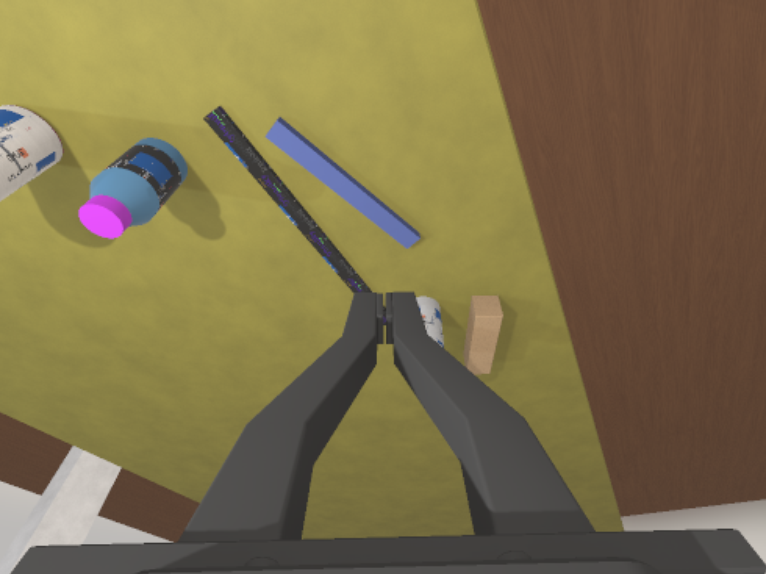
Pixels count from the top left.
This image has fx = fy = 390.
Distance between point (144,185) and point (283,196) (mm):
115
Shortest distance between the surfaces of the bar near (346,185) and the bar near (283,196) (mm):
20
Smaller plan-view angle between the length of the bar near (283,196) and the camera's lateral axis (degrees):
60
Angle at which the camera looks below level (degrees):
47
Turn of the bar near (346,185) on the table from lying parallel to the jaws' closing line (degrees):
44
